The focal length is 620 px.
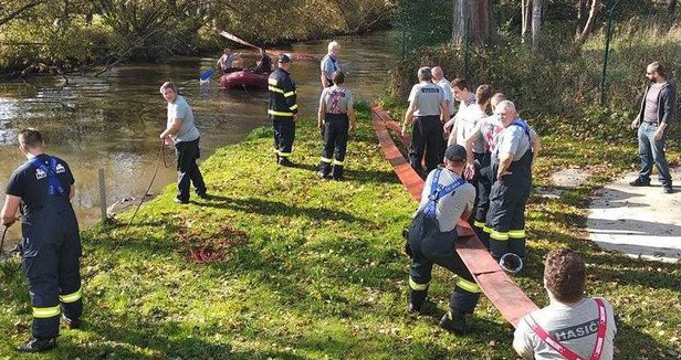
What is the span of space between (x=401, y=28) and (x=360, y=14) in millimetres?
26787

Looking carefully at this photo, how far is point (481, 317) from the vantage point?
627 centimetres

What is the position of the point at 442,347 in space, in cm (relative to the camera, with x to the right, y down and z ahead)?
(95, 156, 577)

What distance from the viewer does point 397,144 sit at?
1327 cm

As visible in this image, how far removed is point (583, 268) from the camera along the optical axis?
350cm

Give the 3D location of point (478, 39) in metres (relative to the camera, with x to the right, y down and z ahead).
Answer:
(3.85, -3.94, 17.30)

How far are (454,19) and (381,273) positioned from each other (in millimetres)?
12376

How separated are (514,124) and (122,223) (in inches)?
231

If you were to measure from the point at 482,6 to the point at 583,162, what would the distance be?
7414 millimetres

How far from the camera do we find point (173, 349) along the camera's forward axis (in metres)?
5.85

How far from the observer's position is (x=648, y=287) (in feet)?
22.1

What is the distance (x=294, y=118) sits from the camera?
11156 millimetres

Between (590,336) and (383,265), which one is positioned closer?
(590,336)

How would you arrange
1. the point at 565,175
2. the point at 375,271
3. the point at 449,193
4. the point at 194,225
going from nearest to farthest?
the point at 449,193 → the point at 375,271 → the point at 194,225 → the point at 565,175

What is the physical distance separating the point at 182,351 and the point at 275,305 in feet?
3.92

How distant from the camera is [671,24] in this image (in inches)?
763

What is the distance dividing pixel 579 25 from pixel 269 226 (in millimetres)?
23136

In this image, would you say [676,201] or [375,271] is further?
[676,201]

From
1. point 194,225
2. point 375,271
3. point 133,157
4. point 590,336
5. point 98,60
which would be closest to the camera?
point 590,336

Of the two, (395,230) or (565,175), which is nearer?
(395,230)

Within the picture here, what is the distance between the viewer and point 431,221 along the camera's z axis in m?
5.68

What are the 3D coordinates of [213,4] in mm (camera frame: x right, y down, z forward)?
(-6188, -8565, 30250)

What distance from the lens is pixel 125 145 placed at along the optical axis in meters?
15.6
